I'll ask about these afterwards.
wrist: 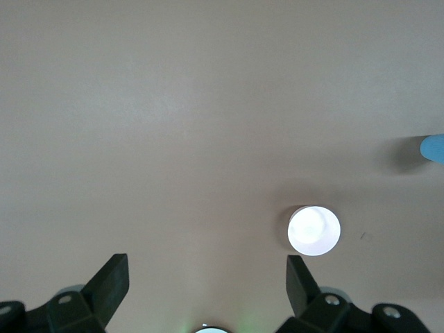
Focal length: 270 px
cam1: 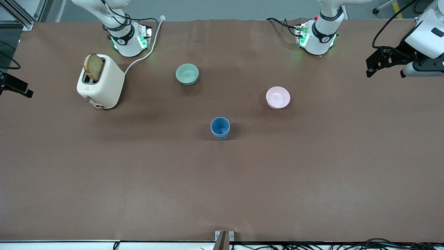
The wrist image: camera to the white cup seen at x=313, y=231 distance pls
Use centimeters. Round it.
65
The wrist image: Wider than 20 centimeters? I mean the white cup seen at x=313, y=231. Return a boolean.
False
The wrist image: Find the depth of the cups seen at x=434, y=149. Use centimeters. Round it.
55
